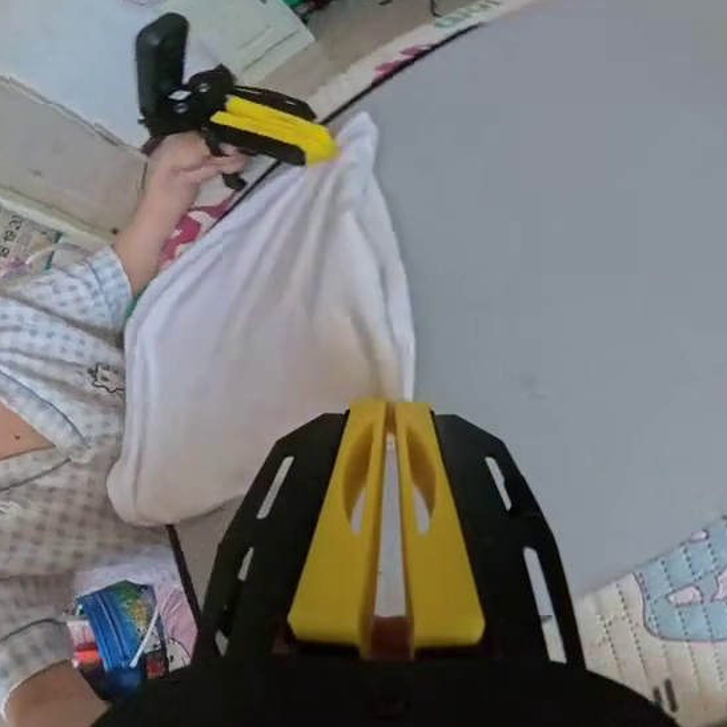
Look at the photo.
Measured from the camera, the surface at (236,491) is 30.7 cm away.
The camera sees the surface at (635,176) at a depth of 20.0 cm.
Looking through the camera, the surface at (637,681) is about 13.1 cm away.
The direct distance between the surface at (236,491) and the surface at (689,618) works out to 35.1 cm.
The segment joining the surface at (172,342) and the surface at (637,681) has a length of 50.9 cm.
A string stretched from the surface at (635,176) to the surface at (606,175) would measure 2.1 cm.
